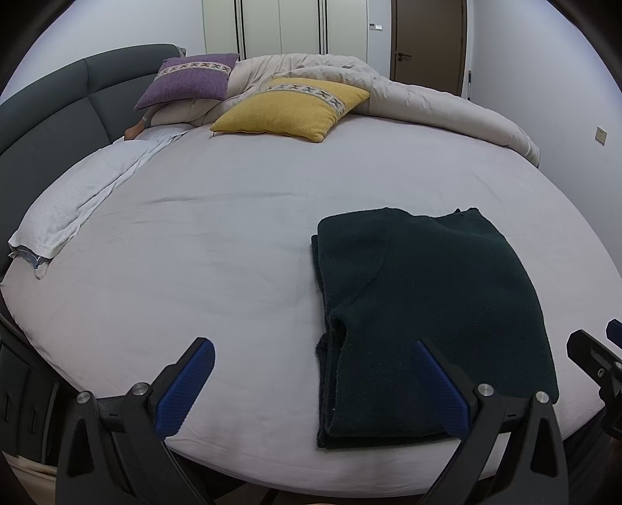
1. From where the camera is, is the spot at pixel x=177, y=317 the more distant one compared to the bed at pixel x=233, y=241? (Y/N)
N.
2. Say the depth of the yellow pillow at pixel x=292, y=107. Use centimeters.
54.0 cm.
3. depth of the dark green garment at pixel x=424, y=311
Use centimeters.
17.1 cm.
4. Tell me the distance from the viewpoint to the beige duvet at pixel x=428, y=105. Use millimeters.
603 mm.
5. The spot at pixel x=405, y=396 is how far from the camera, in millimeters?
126 mm.
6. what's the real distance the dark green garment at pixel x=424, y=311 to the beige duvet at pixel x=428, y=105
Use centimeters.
80.1 cm.
